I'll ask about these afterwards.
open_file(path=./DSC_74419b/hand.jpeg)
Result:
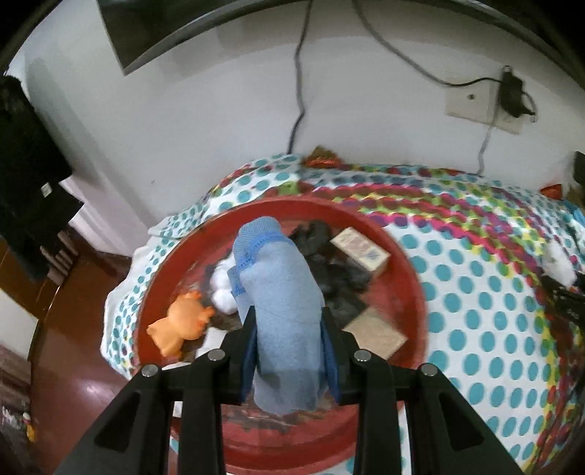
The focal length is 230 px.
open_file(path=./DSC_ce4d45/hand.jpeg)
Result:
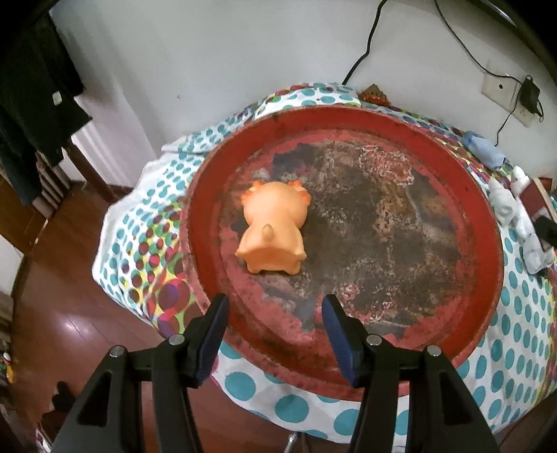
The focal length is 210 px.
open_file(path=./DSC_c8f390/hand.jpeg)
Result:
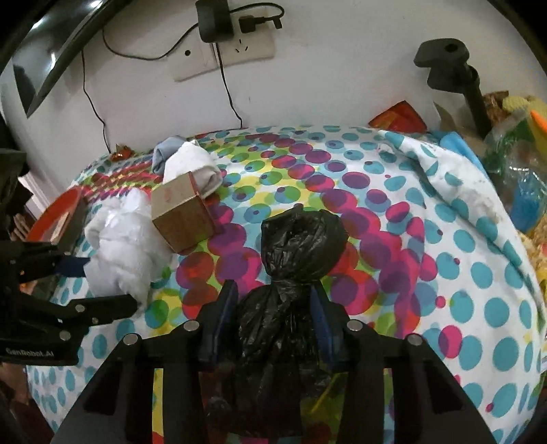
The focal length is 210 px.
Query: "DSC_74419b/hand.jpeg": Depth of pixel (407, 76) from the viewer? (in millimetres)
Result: Around 227 mm.
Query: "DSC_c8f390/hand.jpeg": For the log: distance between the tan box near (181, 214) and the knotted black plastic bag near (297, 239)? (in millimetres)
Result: Around 90 mm.
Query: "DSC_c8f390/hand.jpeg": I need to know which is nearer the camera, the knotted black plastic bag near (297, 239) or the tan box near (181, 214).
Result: The knotted black plastic bag.
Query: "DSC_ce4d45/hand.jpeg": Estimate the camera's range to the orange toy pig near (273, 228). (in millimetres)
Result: Around 144 mm.
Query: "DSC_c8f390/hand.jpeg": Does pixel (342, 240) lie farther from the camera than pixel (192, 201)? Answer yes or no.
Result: No.
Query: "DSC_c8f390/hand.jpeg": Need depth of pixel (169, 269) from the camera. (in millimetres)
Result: Around 161 mm.
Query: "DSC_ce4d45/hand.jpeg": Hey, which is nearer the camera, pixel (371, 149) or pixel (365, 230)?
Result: Pixel (365, 230).
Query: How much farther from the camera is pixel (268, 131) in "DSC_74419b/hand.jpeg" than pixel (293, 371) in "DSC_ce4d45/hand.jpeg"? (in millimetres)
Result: 278 mm.
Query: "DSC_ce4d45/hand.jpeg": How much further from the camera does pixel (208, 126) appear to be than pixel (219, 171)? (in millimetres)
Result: Around 322 mm.
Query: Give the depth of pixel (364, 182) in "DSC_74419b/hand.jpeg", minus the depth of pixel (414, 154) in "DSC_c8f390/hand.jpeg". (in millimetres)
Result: 184 mm.
